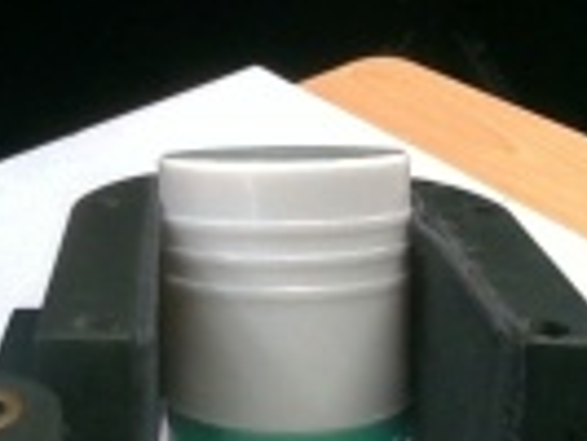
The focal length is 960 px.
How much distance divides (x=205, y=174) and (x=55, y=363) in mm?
26

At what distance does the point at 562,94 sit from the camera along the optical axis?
1353 millimetres

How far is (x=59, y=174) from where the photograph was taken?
48.4cm

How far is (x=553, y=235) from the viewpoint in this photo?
0.415m

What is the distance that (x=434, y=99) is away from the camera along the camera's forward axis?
56.8 centimetres

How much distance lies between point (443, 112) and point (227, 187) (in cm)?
47.6

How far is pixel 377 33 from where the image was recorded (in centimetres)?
127.9

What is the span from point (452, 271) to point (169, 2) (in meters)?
0.994

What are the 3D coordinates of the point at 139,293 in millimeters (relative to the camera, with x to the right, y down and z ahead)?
(-13, 6, 79)

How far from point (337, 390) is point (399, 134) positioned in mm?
452

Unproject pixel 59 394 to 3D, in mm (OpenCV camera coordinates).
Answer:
(-18, 13, 73)

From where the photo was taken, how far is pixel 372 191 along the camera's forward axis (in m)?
0.092

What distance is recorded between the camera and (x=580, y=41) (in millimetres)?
1296

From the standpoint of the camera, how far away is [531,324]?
0.255 ft

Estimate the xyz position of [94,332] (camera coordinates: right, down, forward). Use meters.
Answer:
(-0.015, 0.009, 0.073)

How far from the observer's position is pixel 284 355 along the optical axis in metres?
0.090

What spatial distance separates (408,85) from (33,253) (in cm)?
26.4

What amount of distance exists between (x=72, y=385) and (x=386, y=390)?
3.4 cm
